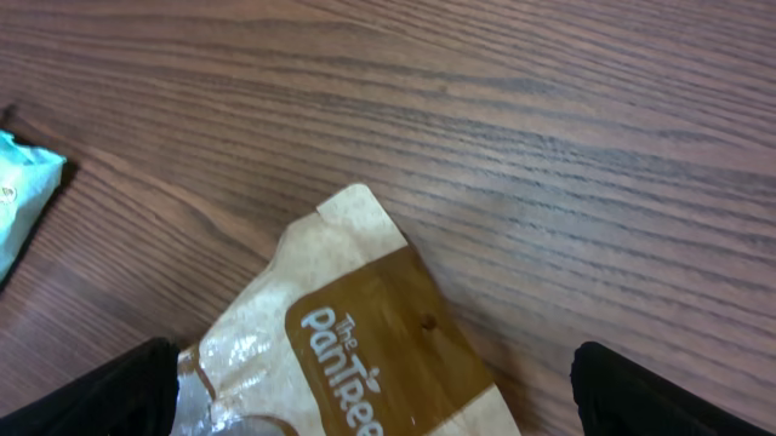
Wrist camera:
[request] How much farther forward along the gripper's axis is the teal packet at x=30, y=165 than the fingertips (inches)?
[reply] 5 inches
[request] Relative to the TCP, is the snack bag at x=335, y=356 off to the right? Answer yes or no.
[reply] no
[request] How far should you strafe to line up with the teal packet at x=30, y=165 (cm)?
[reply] 20 centimeters to the left
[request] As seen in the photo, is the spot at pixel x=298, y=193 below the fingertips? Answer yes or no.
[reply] no
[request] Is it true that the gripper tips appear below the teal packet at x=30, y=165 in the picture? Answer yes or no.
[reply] yes
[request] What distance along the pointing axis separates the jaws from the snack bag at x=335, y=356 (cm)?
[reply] 4 centimeters
